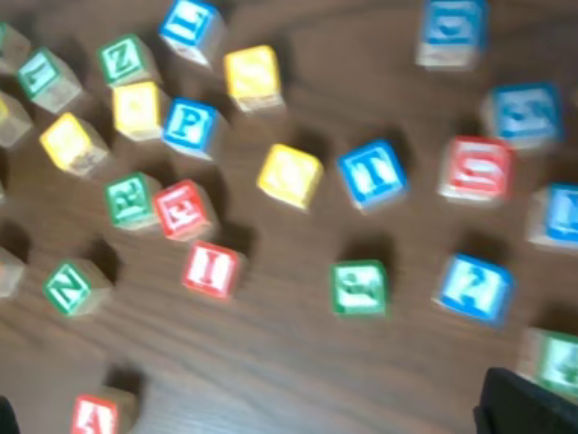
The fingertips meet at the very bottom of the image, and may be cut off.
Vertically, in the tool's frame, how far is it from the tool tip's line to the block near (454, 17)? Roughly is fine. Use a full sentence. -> According to the wrist camera, the block near (454, 17) sits relative to the claw's center line at 73 mm up.
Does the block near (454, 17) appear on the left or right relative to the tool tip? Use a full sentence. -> For alignment with the block near (454, 17), the direction of travel is right.
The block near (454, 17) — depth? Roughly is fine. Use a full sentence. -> From the viewpoint of this photo, the block near (454, 17) is 286 mm away.
